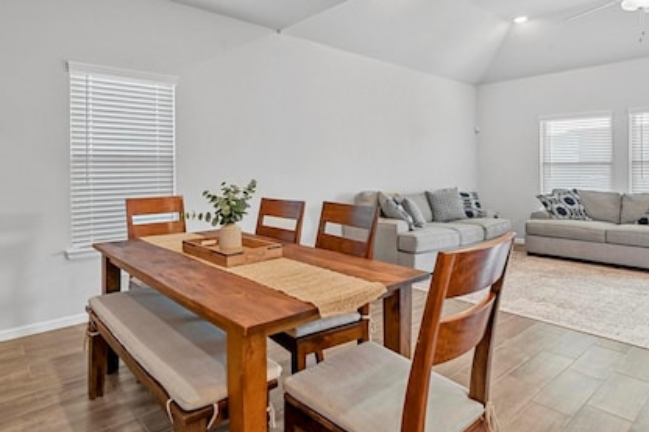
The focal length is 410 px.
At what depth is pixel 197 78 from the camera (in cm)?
355

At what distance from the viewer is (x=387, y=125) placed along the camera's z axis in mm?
5758

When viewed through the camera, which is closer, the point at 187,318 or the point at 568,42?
the point at 187,318

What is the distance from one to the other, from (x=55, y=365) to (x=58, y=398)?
0.41 metres

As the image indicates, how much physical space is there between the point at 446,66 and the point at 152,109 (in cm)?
474

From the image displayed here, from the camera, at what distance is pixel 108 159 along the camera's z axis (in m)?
3.08

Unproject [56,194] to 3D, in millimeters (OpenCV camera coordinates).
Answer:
(-2030, -163, 2840)

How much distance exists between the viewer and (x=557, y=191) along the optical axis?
632 centimetres

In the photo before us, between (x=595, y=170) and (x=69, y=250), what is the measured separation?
22.7 feet

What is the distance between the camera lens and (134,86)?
124 inches

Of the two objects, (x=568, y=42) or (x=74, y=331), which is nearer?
(x=74, y=331)

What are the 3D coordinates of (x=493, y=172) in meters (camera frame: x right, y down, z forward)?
(2.85, -0.81, 7.46)

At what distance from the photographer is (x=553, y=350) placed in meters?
3.13

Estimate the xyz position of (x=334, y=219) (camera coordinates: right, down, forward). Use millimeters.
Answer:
(42, 6, 2413)

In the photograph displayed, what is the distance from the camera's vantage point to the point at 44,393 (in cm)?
216

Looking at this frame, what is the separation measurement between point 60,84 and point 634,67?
23.2ft

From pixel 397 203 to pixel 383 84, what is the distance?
5.56 feet

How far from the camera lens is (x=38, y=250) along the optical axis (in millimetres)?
2799

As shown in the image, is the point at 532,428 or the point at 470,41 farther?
the point at 470,41

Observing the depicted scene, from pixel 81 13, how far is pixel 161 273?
2.46 m

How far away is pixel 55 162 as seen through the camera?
2804 mm

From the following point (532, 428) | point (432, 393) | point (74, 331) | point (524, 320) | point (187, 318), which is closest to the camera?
point (432, 393)

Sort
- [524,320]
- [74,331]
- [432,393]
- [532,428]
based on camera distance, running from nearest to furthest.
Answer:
1. [432,393]
2. [532,428]
3. [74,331]
4. [524,320]
